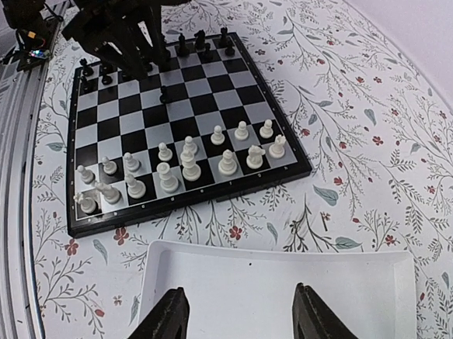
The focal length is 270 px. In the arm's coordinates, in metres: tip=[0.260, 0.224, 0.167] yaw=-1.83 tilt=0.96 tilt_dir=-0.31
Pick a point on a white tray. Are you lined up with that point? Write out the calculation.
White tray: pixel (280, 290)
Spot straight below the gripper: (228, 301)
Offset right in the picture ≈ 0.050 m
Offset up in the picture ≈ 0.009 m
Picture right, in the arm's axes = (cos(yaw), sin(yaw)) = (cos(-1.83), sin(-1.83)) = (-0.256, -0.967)
Picture up, in the arm's axes = (-sin(yaw), cos(yaw)) = (0.967, -0.256)
Move = offset right × picture right + offset up × picture up = 0.050 × (-0.256, -0.967) + 0.009 × (0.967, -0.256) = (-0.004, -0.051) m
Target = tip + move = (0.260, 0.224) + (-0.004, -0.051) = (0.256, 0.173) m
Length of the move = √((-0.004)² + (-0.051)²) = 0.051 m
Lined up (within 0.02 m)? 0.051 ≥ 0.02, so no
